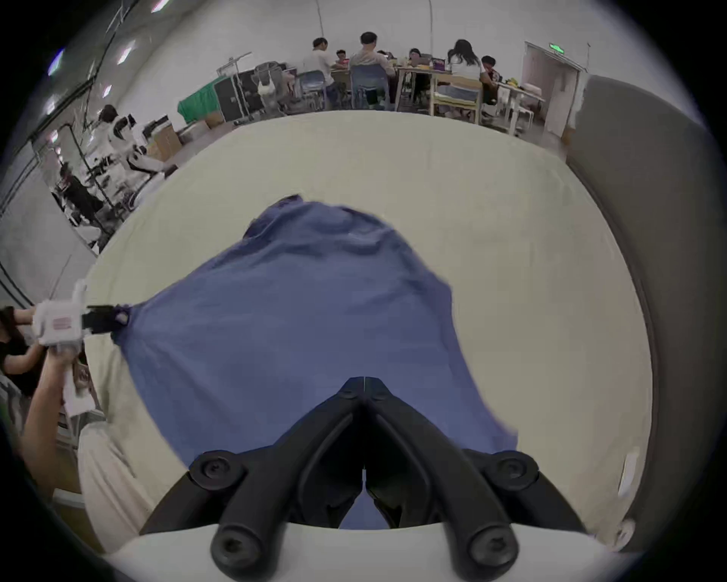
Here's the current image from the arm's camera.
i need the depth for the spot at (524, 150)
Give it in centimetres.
It's roughly 55.9 centimetres from the lens.
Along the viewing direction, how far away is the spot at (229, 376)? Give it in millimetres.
218 millimetres, roughly.
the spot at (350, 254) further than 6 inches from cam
yes
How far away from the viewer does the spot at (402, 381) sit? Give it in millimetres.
It's about 211 millimetres away.
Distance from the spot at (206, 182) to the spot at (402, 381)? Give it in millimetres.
Best guess: 811 millimetres.
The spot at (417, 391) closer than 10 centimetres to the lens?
no
